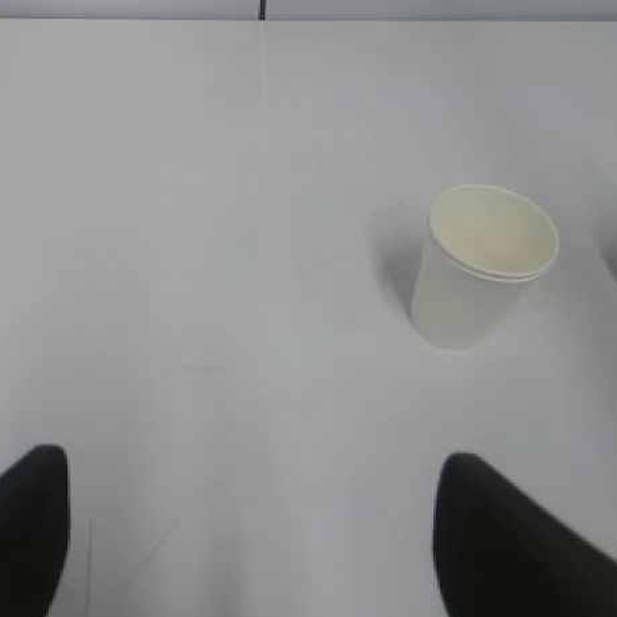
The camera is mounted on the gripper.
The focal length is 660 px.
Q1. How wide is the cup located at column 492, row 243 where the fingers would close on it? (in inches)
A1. 2.6 in

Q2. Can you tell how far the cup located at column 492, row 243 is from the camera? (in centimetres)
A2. 40.3 cm

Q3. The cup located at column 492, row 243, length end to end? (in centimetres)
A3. 9.8 cm

